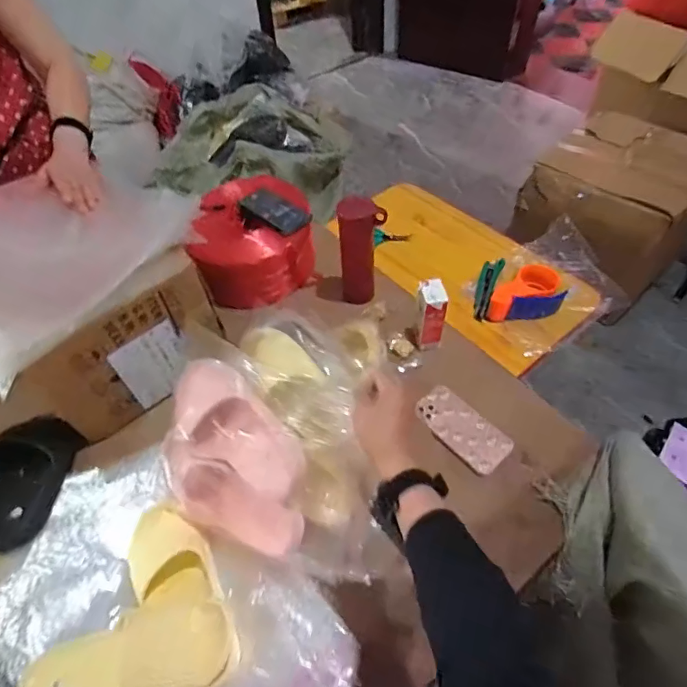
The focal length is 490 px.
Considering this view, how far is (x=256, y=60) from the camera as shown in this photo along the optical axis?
2225 millimetres

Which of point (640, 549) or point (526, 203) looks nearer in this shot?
point (640, 549)

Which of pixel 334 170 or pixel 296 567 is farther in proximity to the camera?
pixel 334 170

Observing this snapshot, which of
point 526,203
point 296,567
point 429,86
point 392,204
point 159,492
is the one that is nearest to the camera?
point 296,567

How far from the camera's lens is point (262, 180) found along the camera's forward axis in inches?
39.32

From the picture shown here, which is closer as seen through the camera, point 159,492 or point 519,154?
point 159,492

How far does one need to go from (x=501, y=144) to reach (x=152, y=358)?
76.32 inches

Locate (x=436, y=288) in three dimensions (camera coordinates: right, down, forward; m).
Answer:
(0.154, -0.090, 0.808)

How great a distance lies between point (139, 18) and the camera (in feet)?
7.045

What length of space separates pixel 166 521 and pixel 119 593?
104 mm

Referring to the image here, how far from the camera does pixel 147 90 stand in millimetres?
2121

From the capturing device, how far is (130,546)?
0.653 m

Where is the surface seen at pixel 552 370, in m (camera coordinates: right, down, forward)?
(0.611, 0.079, 1.431)

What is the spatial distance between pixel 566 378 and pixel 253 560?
1.097m

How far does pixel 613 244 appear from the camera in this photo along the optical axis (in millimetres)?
1458

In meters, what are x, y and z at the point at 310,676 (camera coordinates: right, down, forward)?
(-0.039, 0.385, 0.567)

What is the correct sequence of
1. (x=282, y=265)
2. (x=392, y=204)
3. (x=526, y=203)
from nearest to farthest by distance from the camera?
(x=282, y=265)
(x=392, y=204)
(x=526, y=203)

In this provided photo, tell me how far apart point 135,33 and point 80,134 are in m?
1.671

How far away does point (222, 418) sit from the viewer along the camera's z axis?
1.984 ft

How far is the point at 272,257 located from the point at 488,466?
528 millimetres

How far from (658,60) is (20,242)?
1976 millimetres

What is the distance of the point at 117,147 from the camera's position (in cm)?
218.4

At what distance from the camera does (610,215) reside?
139.9 cm
